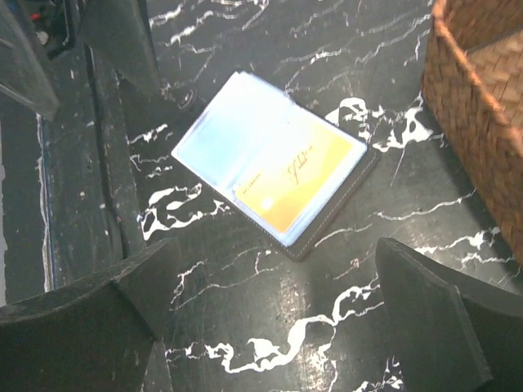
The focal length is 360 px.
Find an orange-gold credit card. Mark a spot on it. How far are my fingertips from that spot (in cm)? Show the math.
Where the fingertips would meet: pixel (277, 245), depth ≈ 14.9 cm
Orange-gold credit card: pixel (277, 191), depth ≈ 27.3 cm
Forward = object depth - fingertip depth = 27.3 - 14.9 = 12.4 cm
Right of the fingertips ≈ -0.1 cm
Down from the fingertips ≈ -2.5 cm
Distance = √(forward² + right² + down²) = √(12.4² + (-0.1)² + (-2.5)²) = 12.6 cm
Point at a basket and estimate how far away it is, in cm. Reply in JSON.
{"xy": [503, 41], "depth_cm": 26.0}
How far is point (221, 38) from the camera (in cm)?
34.3
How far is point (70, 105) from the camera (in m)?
0.381
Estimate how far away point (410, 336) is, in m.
0.109
